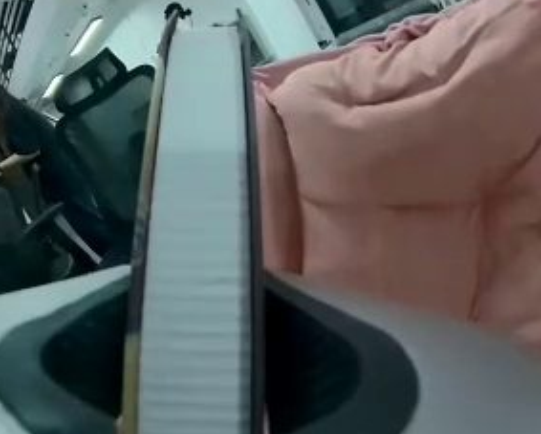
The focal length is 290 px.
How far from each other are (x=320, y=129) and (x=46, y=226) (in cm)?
95.0

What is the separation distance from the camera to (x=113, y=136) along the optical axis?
3.397ft

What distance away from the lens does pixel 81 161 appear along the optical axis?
1.04 metres

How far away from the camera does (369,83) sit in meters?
0.30

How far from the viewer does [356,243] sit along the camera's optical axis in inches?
15.22

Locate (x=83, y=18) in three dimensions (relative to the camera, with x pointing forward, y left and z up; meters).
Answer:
(3.067, 2.810, 2.923)

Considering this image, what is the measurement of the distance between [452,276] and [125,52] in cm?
489.8

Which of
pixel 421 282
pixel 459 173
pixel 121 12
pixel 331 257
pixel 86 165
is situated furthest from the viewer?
pixel 121 12

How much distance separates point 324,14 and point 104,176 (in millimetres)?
5033

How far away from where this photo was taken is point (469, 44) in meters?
0.23

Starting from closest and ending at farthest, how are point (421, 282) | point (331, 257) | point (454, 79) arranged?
point (454, 79) → point (421, 282) → point (331, 257)

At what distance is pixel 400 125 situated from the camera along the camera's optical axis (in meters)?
0.29

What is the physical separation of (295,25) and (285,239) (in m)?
4.13

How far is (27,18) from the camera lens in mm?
2476

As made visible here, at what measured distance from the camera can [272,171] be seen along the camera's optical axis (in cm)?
42.0

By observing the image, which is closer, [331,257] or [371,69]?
[371,69]

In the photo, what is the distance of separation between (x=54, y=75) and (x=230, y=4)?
3423 mm

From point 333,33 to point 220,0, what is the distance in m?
2.59

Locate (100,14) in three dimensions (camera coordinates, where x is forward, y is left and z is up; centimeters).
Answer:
(322.8, 261.1, 308.2)

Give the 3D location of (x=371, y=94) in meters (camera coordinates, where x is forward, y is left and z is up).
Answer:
(0.301, -0.117, 0.128)

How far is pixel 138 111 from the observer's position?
1.02 m

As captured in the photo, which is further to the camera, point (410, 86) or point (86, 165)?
point (86, 165)

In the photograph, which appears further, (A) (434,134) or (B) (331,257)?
(B) (331,257)
